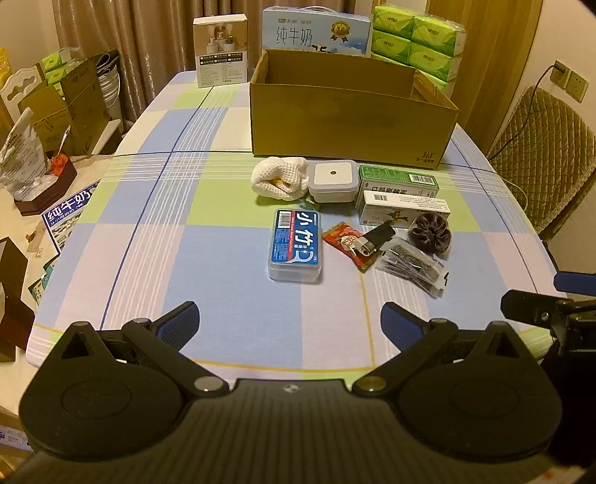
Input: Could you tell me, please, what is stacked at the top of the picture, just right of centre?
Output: Green plastic-wrapped packs
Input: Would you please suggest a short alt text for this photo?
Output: Robot gripper facing assorted household items
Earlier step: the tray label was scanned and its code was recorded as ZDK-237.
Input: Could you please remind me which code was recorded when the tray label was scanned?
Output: The recorded code was ZDK-237.
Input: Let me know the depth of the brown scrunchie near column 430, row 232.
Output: Approximately 32 cm.
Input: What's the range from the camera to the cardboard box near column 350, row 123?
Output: Approximately 39 cm.
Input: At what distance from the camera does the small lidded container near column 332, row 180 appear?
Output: Approximately 34 cm.
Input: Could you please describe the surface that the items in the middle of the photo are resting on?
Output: They are on a table covered with a checked cloth in blue, green, white and pink.
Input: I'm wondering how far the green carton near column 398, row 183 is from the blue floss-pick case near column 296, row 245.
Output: Approximately 16 cm.
